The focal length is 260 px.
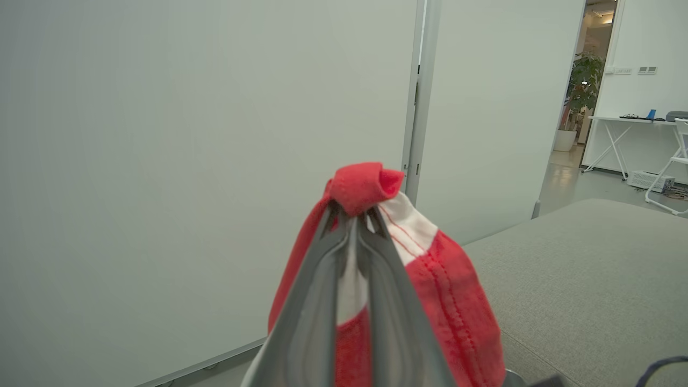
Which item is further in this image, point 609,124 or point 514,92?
point 609,124

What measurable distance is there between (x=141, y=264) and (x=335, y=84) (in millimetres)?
537

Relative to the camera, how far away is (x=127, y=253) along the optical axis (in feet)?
1.51

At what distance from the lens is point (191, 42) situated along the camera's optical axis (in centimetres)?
42.3

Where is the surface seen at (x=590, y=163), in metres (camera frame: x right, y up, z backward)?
(3.329, 0.263, -3.494)

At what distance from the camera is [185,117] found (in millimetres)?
452

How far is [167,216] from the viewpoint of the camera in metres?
0.48

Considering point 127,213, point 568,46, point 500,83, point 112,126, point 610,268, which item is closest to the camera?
point 112,126

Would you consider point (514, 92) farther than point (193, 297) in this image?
Yes

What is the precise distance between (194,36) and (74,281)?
0.47 m

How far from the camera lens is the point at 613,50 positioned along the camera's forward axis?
9.991 ft

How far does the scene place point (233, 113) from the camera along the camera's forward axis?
493 millimetres

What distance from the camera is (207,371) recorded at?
0.64 metres

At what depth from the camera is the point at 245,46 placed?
0.47 metres

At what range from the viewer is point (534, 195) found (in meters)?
1.38

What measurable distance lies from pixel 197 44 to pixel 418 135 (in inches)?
23.91

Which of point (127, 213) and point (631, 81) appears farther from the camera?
point (631, 81)

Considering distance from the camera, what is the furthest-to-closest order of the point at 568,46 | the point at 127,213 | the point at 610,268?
the point at 568,46 → the point at 610,268 → the point at 127,213

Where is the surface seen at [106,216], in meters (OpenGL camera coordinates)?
(-0.411, -0.058, -0.427)

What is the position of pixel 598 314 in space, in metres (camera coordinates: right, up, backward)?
(0.410, -0.216, -0.408)

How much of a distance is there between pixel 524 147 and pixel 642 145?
127.07 inches

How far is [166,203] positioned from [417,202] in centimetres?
69.6

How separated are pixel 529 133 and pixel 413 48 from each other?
2.633 feet
